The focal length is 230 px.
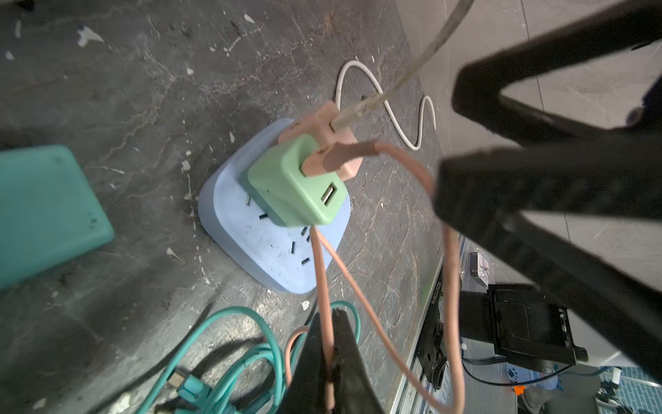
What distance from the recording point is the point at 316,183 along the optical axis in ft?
0.35

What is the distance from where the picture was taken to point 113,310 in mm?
108

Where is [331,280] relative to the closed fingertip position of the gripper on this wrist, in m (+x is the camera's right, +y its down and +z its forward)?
(0.001, 0.020, 0.116)

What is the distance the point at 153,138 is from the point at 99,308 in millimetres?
82

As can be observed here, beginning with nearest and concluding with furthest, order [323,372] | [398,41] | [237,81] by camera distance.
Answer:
[323,372] < [237,81] < [398,41]

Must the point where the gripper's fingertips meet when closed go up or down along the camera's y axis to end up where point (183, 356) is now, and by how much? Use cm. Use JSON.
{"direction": "down", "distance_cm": 2.9}

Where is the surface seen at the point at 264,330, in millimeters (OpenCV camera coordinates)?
(-40, 75, 140)

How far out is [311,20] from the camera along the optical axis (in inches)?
9.89

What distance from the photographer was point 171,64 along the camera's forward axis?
0.14 meters

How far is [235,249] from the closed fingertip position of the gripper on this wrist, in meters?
0.07

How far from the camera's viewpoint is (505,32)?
1.387 feet

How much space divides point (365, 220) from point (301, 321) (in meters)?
0.12

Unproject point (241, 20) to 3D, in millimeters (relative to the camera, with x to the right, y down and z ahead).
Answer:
(-71, -133, 185)

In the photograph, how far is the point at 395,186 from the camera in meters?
0.33

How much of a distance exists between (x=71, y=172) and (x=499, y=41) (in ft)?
1.98

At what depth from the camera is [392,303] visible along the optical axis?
27.9 centimetres

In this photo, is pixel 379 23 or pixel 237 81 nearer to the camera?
pixel 237 81

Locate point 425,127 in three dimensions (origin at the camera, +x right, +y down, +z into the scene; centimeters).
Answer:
(19.2, -13.1, 46.3)

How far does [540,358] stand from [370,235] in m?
0.23

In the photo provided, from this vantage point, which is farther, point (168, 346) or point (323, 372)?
point (168, 346)

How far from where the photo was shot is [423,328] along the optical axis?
32.2cm

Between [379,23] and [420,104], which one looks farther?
[420,104]

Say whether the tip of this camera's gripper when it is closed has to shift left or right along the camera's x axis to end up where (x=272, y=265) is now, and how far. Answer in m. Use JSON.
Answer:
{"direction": "left", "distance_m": 0.034}

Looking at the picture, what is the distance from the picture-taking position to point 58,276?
0.10 m

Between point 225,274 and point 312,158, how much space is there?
9.7 centimetres

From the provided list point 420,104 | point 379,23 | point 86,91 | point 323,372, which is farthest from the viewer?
point 420,104
